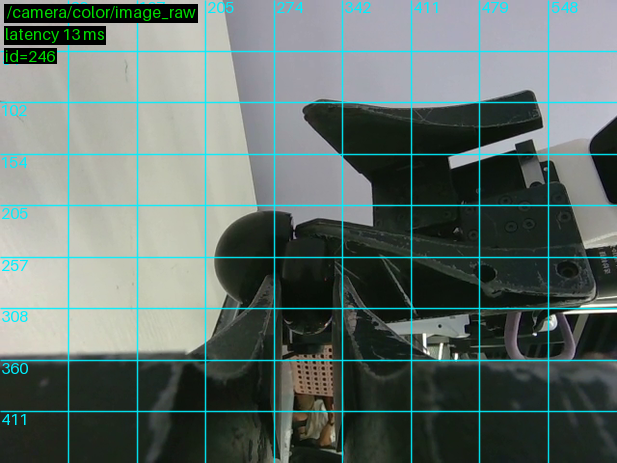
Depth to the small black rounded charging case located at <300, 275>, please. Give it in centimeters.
The camera depth at the small black rounded charging case located at <300, 275> is 12.8 cm.
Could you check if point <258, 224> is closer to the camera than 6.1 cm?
no
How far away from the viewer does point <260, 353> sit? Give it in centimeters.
In this image, the depth of point <260, 353> is roughly 7.5 cm.
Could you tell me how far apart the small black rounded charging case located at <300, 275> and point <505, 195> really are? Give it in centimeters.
Point <505, 195> lies at a distance from the small black rounded charging case located at <300, 275> of about 12.6 cm.
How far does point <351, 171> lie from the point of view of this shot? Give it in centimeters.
The distance between the camera and point <351, 171> comes out to 78.6 cm.
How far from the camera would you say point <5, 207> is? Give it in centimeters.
Point <5, 207> is at a depth of 18.4 cm.
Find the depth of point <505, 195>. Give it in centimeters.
Point <505, 195> is at a depth of 19.2 cm.
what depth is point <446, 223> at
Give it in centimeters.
Point <446, 223> lies at roughly 20.4 cm from the camera.
